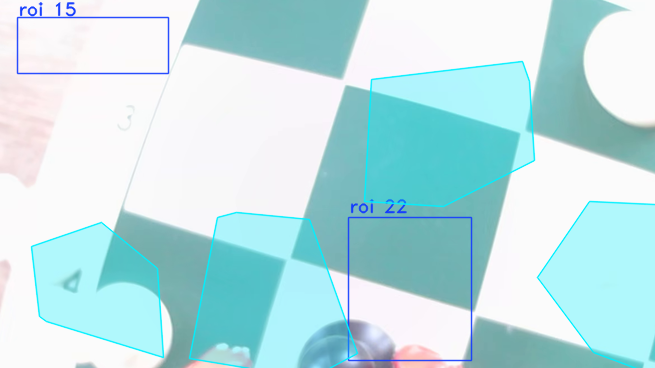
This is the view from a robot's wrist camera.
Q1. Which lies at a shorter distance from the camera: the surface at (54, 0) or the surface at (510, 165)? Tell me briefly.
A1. The surface at (510, 165), I think.

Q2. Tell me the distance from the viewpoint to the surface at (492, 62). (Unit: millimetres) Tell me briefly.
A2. 136 millimeters.

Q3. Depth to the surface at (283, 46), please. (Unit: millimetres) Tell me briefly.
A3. 141 millimeters, roughly.

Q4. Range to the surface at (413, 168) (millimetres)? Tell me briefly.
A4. It's roughly 133 millimeters from the lens.

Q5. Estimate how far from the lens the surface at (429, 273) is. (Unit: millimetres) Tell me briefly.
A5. 128 millimeters or so.

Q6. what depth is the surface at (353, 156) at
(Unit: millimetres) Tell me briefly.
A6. Roughly 134 millimeters.

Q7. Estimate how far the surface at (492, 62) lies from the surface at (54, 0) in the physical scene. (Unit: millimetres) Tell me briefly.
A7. Roughly 103 millimeters in a straight line.

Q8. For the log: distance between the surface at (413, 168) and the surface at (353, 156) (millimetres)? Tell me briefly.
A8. ~12 millimeters

